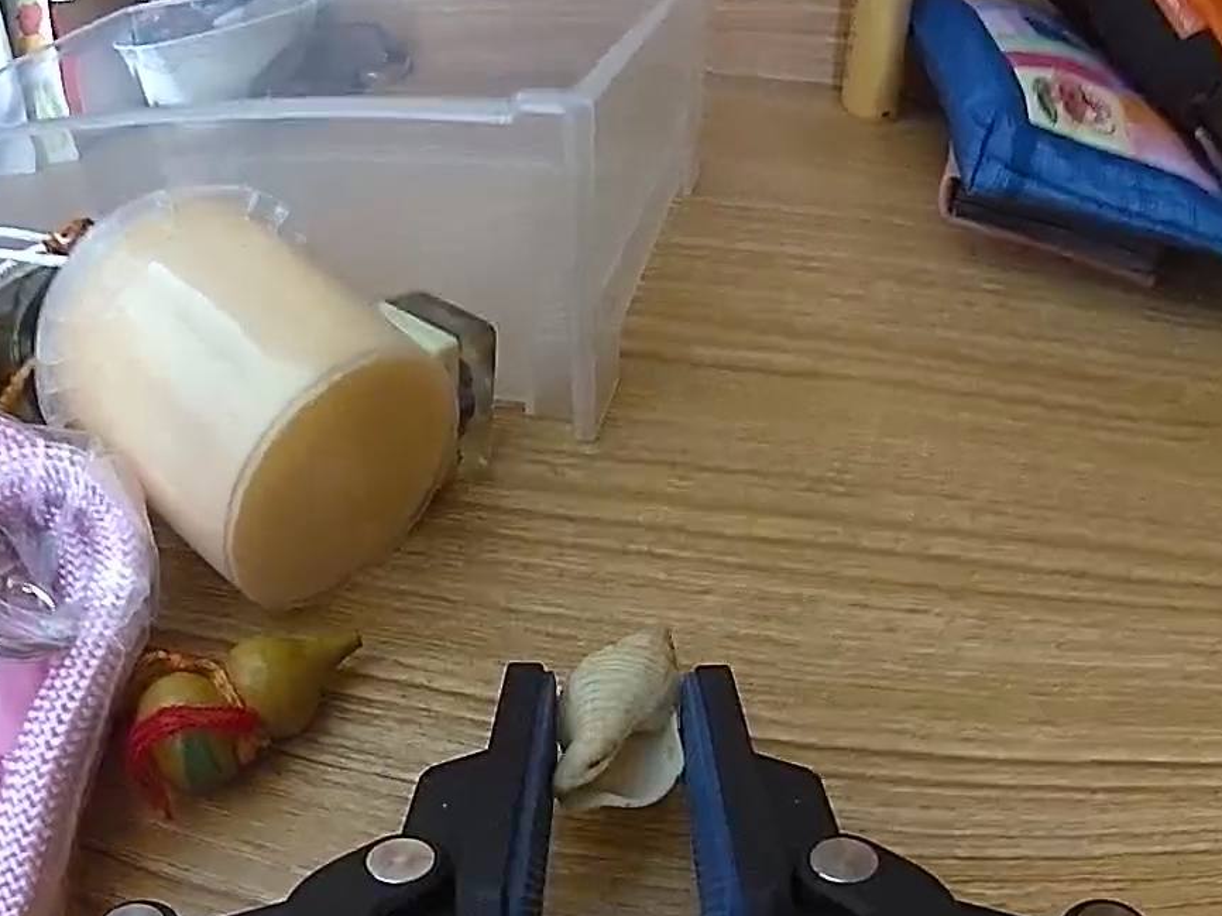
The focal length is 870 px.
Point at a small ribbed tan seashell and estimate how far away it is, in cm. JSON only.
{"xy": [618, 704], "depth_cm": 11.5}
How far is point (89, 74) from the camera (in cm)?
29.4
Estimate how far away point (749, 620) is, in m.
0.16
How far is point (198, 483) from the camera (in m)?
0.13
